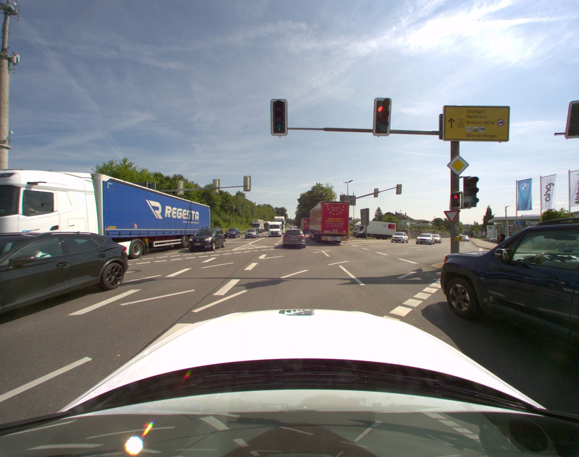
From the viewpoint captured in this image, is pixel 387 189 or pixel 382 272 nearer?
pixel 382 272

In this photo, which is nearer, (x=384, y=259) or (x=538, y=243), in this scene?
(x=538, y=243)

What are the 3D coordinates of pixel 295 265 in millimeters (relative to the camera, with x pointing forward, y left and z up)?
(8671, -95, -1522)

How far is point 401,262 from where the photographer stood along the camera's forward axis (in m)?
9.88

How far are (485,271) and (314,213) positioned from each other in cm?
2332

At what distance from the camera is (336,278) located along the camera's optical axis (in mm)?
6544

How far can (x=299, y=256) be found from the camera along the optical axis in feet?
38.5

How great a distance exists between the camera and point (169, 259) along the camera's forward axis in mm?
11048

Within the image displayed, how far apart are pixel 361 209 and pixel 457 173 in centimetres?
2970

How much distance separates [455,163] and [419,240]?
75.4 feet

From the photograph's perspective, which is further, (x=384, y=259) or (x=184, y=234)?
(x=184, y=234)

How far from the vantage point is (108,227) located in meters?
10.1

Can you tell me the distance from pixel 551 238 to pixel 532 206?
1306 inches

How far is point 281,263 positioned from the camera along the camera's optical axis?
363 inches

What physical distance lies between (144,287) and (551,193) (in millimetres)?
36277

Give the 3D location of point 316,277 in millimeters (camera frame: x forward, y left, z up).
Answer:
(6672, -710, -1524)

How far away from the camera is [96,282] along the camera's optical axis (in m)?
5.20

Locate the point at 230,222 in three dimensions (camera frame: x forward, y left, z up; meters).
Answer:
(68.04, 19.88, 1.38)

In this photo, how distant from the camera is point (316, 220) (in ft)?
77.9

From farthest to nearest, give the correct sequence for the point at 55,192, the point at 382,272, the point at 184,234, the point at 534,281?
the point at 184,234 → the point at 55,192 → the point at 382,272 → the point at 534,281

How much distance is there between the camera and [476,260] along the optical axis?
139 inches

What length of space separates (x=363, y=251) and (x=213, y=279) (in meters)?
11.0

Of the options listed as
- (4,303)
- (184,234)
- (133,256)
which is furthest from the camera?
(184,234)
